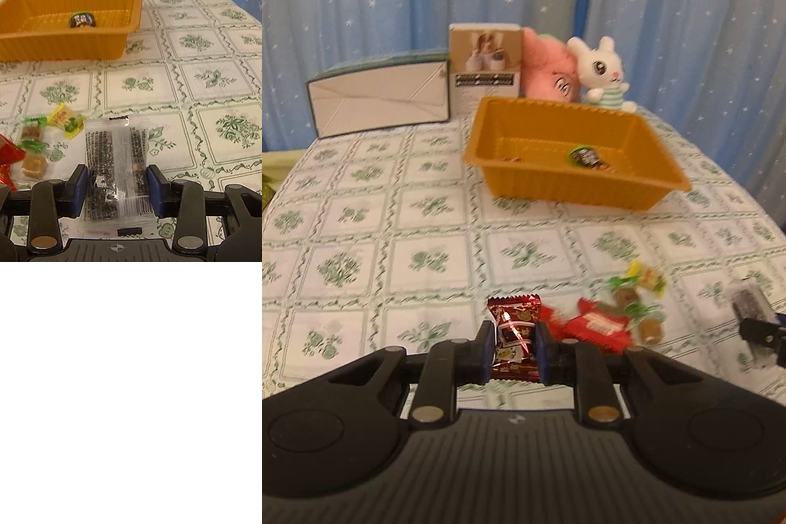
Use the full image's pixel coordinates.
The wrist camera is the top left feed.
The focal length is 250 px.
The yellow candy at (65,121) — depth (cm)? 25.4 cm, roughly.
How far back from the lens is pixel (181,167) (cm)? About 22.3 cm from the camera.
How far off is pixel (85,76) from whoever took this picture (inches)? 12.5 in or so.
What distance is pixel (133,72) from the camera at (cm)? It's about 31.4 cm away.
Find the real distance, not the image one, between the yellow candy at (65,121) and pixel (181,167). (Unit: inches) Straight line: 5.0 in.
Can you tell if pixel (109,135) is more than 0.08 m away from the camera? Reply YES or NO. YES
